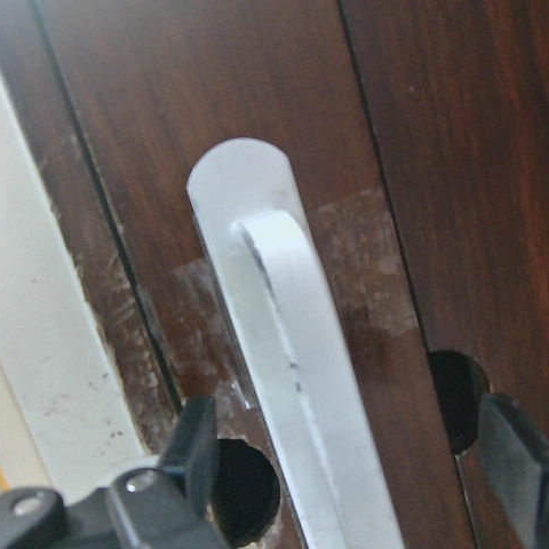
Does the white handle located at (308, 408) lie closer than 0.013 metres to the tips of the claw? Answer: nope
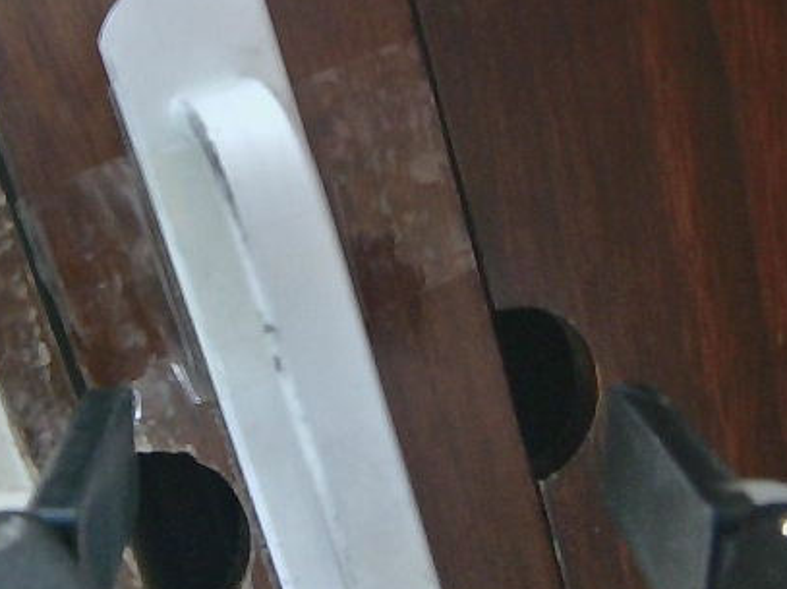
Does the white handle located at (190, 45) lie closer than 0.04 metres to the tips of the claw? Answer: nope
